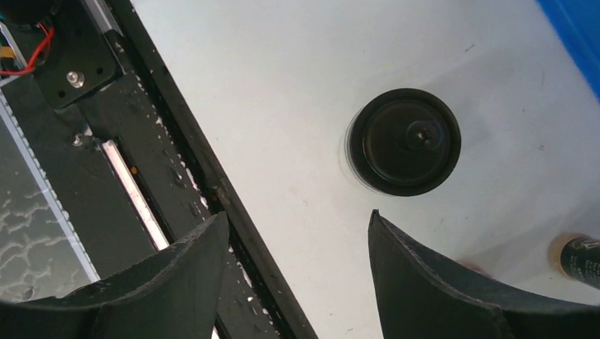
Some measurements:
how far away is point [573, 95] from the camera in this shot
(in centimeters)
Approximately 30.0 centimeters
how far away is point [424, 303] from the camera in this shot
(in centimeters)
Approximately 8.1 centimeters
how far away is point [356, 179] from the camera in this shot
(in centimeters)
Approximately 30.9 centimeters
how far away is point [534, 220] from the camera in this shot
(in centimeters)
Approximately 30.0 centimeters
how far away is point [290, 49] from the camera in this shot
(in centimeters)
Approximately 31.4 centimeters
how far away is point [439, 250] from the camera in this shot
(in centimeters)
Approximately 30.4 centimeters
